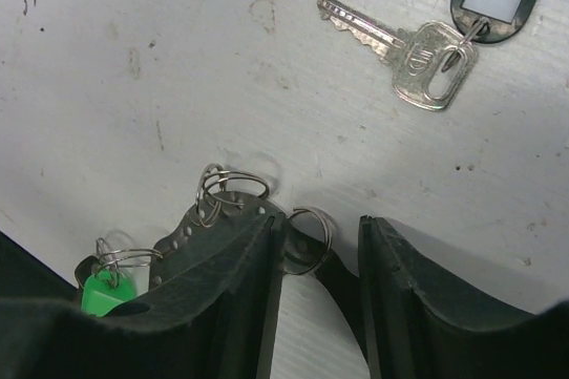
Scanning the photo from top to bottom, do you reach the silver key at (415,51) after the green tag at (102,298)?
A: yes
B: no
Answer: B
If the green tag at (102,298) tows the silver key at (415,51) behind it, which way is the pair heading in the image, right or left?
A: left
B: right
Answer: A
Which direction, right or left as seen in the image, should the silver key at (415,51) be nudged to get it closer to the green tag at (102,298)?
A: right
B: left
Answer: B
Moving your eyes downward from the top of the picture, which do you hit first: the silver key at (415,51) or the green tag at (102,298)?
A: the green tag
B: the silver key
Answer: B
